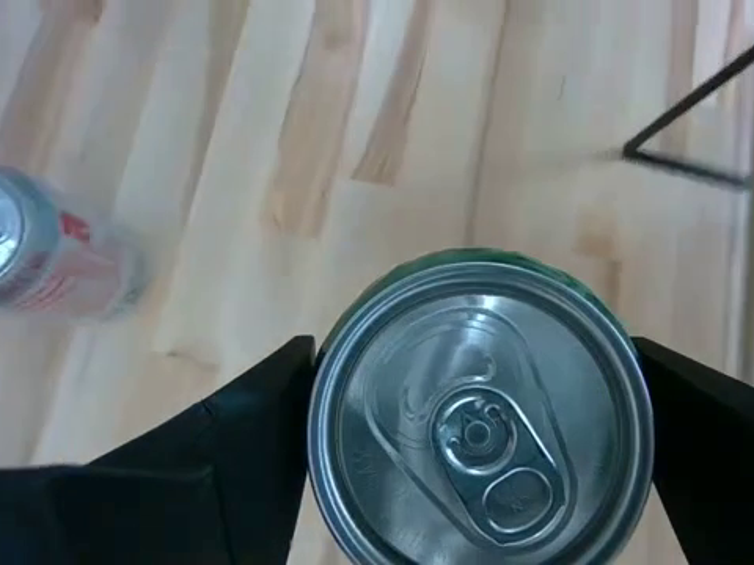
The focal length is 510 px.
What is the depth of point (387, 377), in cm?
8.7
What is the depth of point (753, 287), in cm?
23.8
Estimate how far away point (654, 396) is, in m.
0.09
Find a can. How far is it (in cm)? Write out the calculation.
Location: (481, 429)
Opposite edges: (311, 406), (649, 406)
Size in pixels = 649 − 311 = 338 px
Real size ≈ 5.7 cm
Depth = focal length × real size / size in pixels = 510 × 5.7 / 338 = 8.6 cm
